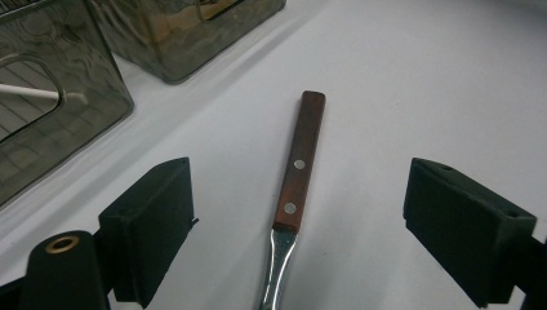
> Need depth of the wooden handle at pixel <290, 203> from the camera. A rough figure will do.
The depth is 6 in.
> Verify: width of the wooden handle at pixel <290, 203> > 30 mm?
no
